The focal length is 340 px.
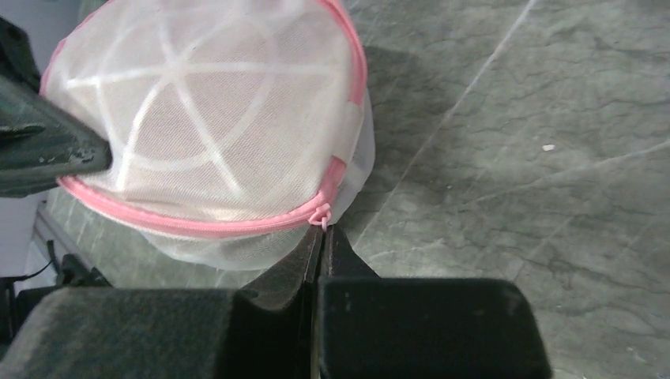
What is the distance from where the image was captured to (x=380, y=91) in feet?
0.68

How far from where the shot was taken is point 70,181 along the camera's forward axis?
0.16m

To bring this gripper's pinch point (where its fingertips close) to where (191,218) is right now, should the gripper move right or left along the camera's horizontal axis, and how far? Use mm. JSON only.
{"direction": "left", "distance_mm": 61}

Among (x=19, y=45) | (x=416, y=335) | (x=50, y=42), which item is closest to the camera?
(x=416, y=335)

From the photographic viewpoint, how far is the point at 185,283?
1.045 feet

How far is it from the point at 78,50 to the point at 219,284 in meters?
0.19

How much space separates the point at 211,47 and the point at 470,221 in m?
0.15

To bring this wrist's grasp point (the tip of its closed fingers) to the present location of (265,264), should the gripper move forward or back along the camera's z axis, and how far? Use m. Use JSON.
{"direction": "forward", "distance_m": 0.027}

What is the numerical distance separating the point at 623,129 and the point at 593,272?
60 mm

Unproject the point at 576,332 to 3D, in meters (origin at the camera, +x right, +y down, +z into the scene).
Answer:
(0.099, 0.061, 0.142)

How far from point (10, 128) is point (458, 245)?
8.75 inches

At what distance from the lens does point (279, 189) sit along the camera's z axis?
5.71 inches

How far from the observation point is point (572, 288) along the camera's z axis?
144 millimetres

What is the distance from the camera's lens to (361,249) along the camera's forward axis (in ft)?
0.68

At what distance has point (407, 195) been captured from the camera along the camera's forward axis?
193 millimetres

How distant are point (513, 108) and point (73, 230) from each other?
603 millimetres

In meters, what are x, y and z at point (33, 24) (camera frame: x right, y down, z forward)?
(-0.486, -0.259, 0.537)

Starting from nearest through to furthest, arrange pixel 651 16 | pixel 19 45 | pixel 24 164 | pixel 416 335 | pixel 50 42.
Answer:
1. pixel 416 335
2. pixel 651 16
3. pixel 24 164
4. pixel 19 45
5. pixel 50 42

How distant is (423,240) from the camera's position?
0.18 metres

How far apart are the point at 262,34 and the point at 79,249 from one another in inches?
19.77

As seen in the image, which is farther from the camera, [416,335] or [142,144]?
[142,144]

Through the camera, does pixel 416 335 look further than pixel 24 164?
No

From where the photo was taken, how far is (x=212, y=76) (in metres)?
0.15

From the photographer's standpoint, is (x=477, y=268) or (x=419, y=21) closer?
(x=477, y=268)

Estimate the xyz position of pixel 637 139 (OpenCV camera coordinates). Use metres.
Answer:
(0.118, -0.019, 0.136)

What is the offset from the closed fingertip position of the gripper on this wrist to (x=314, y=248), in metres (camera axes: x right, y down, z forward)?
(-0.003, 0.000, -0.041)

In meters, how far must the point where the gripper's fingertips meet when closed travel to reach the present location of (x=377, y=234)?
0.06
